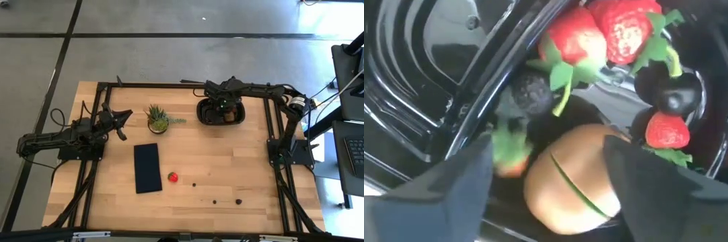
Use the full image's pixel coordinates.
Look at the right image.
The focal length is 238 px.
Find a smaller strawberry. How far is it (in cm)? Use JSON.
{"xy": [667, 132], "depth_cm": 13.1}
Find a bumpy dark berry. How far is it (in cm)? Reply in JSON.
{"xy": [530, 93], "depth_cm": 10.8}
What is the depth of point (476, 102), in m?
0.10
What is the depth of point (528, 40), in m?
0.09
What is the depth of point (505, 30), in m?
0.12
